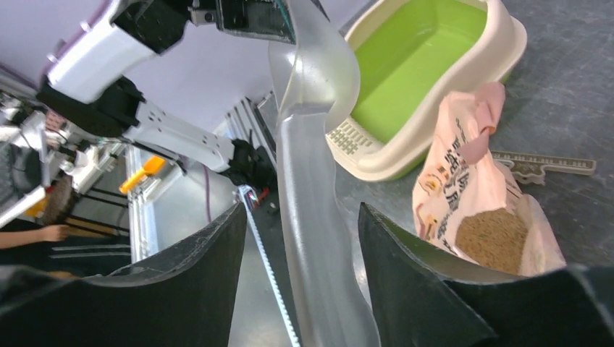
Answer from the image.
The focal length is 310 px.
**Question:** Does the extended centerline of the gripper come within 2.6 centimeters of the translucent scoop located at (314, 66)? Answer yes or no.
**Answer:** no

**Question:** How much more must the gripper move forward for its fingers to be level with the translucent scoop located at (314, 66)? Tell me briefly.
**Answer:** About 5.9 centimeters.

